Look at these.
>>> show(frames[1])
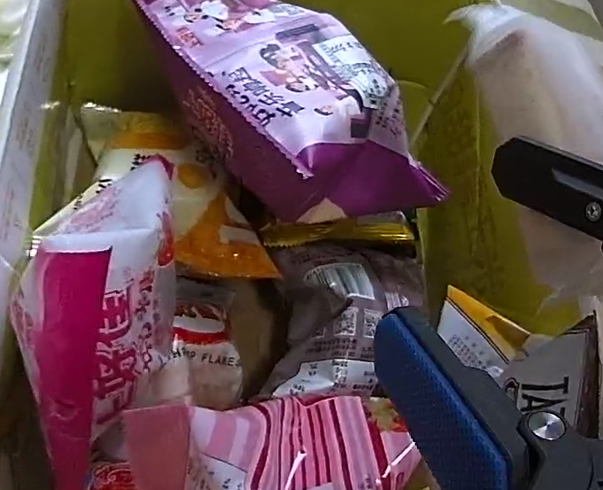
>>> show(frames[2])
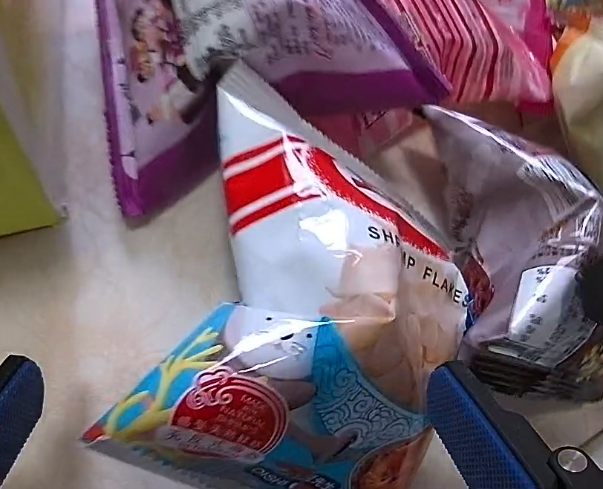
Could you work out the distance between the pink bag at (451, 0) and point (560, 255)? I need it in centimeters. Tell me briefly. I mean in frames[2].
Approximately 12.5 cm.
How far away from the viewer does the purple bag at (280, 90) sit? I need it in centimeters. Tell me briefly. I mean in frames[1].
It's roughly 20.2 cm from the lens.
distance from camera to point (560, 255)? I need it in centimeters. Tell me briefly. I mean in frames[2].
Point (560, 255) sits about 13.2 cm away.
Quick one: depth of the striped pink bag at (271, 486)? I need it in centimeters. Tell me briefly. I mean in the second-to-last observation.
About 17.9 cm.
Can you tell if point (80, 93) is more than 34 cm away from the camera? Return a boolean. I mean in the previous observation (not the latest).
False
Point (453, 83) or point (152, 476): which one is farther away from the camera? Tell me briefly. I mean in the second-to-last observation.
Point (453, 83), it's more distant.
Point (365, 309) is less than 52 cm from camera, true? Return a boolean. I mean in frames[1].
True
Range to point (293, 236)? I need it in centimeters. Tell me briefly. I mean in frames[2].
Somewhere near 10.8 cm.
